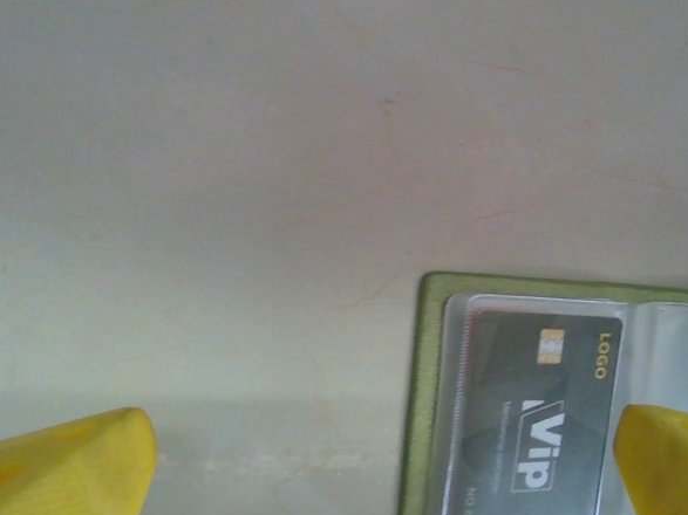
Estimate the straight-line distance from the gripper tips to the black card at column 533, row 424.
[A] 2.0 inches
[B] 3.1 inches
[B] 3.1 inches

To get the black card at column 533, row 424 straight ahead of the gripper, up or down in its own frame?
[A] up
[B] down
[B] down

